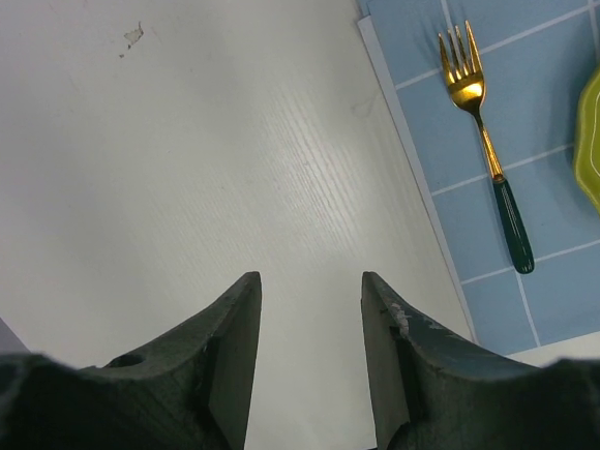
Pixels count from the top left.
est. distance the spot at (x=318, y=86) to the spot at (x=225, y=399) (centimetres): 23.6
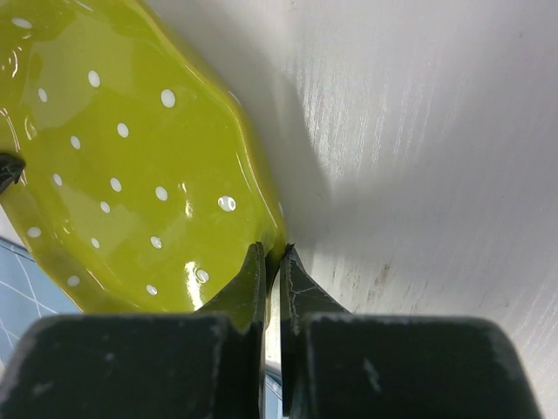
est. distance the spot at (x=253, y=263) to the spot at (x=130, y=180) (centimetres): 9.5
